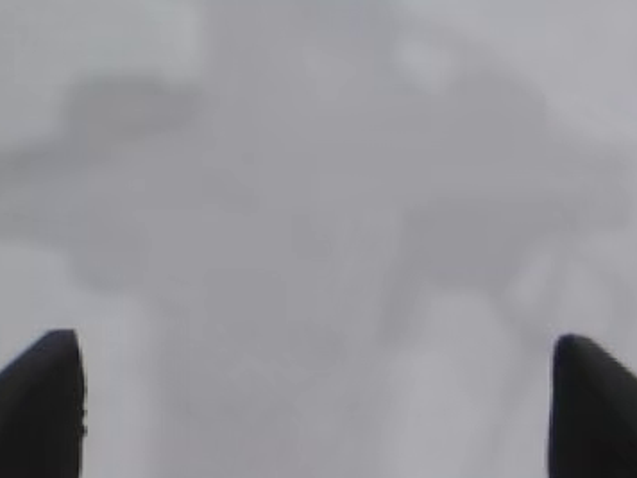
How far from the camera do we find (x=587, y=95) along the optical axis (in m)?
0.220

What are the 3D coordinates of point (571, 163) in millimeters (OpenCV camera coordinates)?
(62, -19, 225)

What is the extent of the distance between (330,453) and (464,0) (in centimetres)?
11.8

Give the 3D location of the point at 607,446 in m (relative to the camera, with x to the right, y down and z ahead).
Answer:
(0.032, 0.023, 0.104)

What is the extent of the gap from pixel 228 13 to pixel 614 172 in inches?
4.03

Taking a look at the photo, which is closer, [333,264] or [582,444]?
[582,444]

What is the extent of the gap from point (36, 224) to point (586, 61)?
0.137 m

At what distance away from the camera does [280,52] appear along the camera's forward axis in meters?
0.211

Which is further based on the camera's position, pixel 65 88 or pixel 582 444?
pixel 65 88

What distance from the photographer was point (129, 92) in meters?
0.211

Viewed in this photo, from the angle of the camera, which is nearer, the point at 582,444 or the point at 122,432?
the point at 582,444

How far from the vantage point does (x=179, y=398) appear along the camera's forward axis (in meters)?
0.234

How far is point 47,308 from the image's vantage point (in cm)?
22.5

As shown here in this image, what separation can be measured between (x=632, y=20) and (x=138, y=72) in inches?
4.63

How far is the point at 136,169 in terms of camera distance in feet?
0.709

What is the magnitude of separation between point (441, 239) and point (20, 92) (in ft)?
0.347

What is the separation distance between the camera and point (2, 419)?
97 mm

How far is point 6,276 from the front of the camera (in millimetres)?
222

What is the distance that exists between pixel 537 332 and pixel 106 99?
0.122 metres

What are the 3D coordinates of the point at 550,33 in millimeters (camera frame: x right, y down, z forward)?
(55, -49, 215)

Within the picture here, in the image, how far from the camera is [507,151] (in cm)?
22.2
